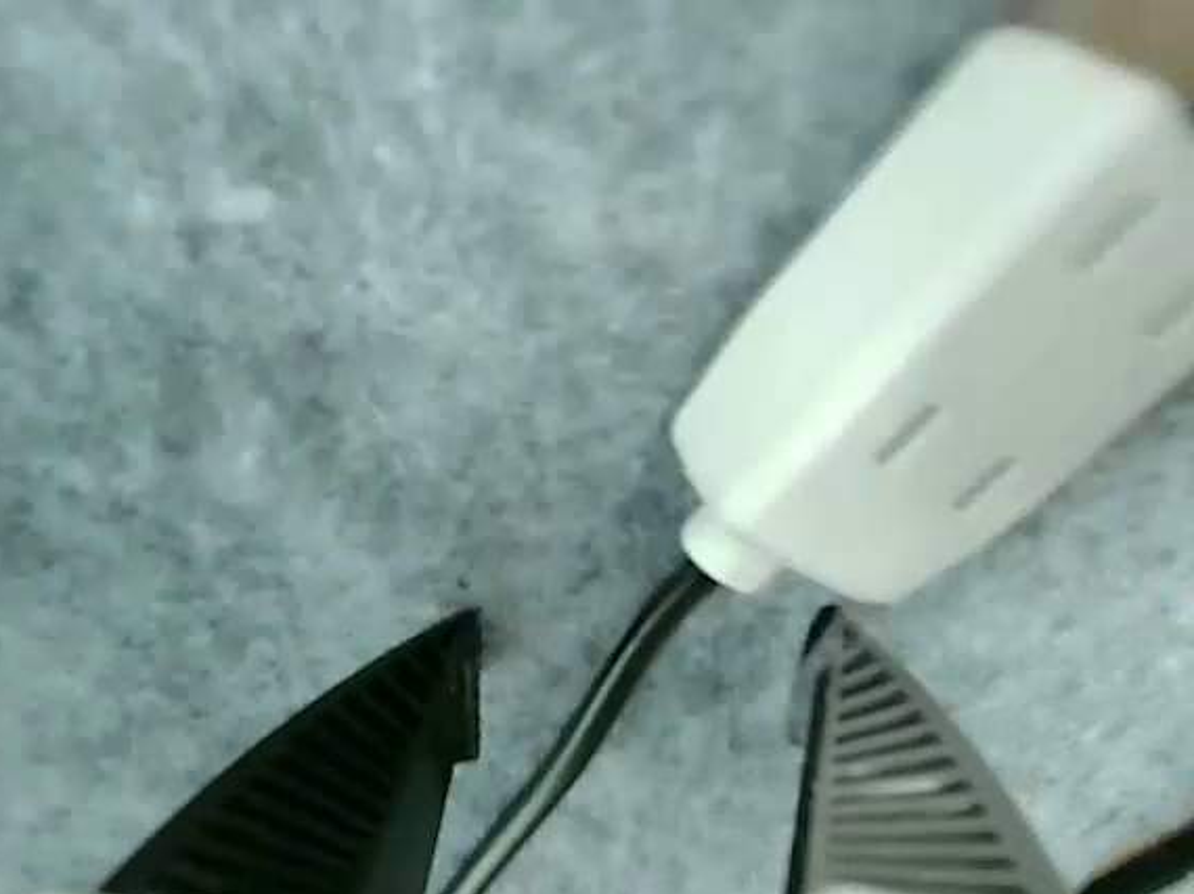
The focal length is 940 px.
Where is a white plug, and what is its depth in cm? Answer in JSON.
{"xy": [987, 313], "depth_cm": 7.8}
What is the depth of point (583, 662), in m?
0.123
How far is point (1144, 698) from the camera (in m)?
0.150
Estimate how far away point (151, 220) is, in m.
0.081
